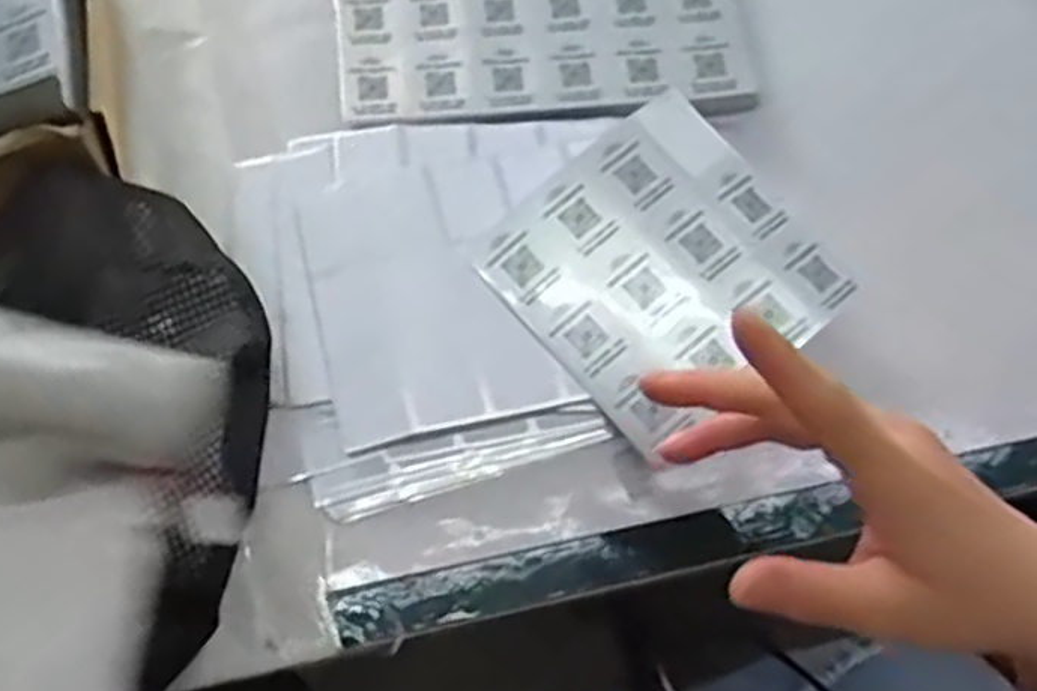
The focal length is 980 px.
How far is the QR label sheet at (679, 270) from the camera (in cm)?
44.4
